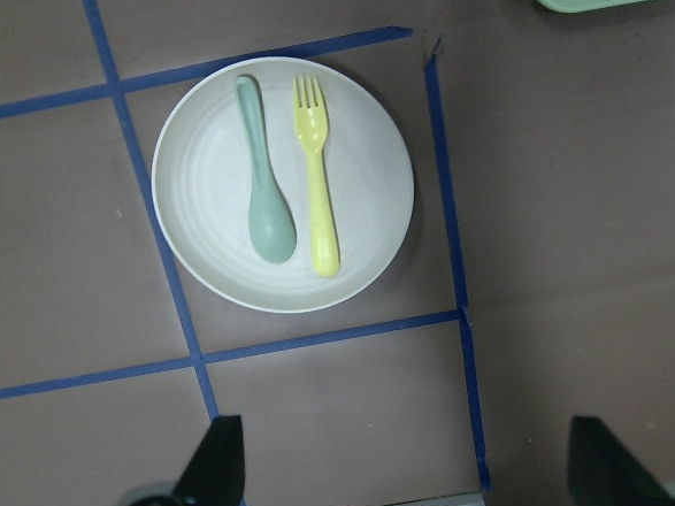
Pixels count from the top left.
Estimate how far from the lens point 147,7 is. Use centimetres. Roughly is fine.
41 cm.
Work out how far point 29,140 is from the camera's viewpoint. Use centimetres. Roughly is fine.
43 cm.
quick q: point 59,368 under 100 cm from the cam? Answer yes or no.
Yes.
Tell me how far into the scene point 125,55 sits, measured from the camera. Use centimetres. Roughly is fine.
42 cm.
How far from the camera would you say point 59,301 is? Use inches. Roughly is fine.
19 in.
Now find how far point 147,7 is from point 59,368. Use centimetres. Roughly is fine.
32 cm.
